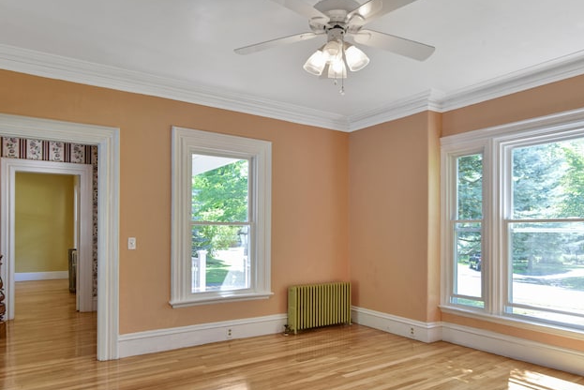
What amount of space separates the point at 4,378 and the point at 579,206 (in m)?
5.27

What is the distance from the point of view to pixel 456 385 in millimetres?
3450

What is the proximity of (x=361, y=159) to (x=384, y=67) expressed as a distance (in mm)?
1888

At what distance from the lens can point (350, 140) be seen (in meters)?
5.87

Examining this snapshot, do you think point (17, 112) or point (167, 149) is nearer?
point (17, 112)

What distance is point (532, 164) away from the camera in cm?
415

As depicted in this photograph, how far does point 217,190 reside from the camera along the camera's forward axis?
4.81m

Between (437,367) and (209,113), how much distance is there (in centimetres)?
348

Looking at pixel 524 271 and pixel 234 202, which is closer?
pixel 524 271

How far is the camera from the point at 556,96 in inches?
154

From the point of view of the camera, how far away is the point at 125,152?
417 cm

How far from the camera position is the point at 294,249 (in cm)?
530

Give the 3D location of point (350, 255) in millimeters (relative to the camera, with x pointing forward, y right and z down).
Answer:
(5779, 802, 834)

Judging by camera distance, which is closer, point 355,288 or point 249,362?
point 249,362

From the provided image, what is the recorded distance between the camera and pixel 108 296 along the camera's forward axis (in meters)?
4.02

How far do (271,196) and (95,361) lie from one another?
2.52 meters

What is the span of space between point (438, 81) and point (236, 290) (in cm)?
316

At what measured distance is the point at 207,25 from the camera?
3.09 meters

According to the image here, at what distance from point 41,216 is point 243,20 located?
898 centimetres

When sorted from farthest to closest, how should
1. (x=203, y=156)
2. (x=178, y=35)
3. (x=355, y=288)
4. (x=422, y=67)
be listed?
(x=355, y=288)
(x=203, y=156)
(x=422, y=67)
(x=178, y=35)

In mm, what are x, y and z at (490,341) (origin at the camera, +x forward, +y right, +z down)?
(4328, 2056, 1517)

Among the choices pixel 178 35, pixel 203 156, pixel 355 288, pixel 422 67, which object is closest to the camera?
pixel 178 35

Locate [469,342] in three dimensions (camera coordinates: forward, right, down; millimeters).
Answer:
(4512, 1910, 1592)
